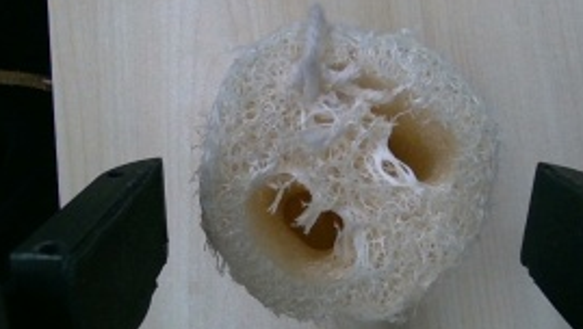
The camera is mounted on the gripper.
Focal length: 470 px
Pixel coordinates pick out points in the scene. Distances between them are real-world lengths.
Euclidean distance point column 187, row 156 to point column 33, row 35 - 8.1 in
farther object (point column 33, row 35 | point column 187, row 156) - Point column 33, row 35
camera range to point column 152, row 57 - 7.3 in
